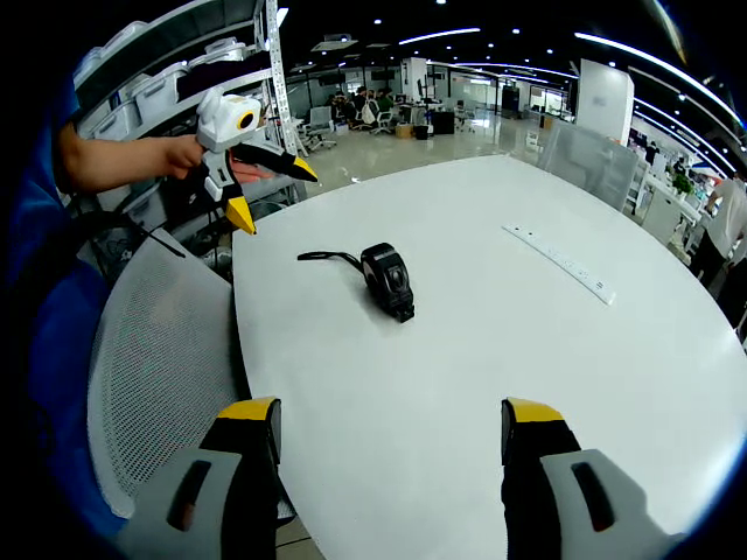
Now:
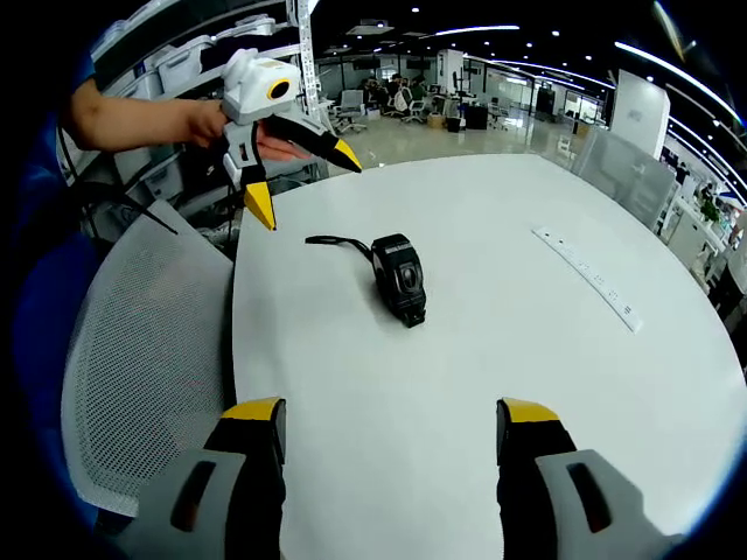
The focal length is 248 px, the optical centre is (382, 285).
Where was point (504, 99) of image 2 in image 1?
[470, 101]
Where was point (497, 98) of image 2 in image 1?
[463, 101]
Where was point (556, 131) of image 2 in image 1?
[523, 127]
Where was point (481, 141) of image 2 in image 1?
[450, 146]
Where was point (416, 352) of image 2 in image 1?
[410, 343]
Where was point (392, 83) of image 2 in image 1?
[359, 96]
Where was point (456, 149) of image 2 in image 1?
[426, 156]
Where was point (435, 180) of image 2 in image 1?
[410, 190]
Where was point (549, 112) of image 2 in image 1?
[514, 109]
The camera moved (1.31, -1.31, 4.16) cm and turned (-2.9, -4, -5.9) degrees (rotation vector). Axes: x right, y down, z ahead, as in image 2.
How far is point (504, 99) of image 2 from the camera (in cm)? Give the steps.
In image 1: (470, 101)
Lens distortion: too large to triangulate
Depth by eye ≈ 406.3 cm
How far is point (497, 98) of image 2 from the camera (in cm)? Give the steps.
In image 1: (463, 101)
Lens distortion: too large to triangulate
Depth by eye ≈ 408.6 cm
